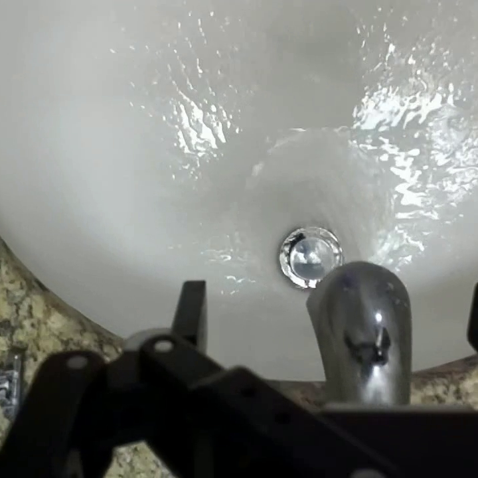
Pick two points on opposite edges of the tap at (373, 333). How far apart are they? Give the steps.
Actual size ≈ 3.7 cm
Endpoints: (315, 333), (411, 333)
Apparent size = 411 - 315 = 96 px
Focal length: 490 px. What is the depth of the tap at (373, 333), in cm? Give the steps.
Depth = focal length * actual size / apparent size = 490 * 3.7 / 96 = 18.9 cm
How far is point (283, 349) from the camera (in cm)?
27.1
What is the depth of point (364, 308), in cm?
18.9
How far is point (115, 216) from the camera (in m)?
0.270
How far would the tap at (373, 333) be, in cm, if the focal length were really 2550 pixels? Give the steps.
Depth = focal length * actual size / apparent size = 2550 * 3.7 / 96 = 98.3 cm
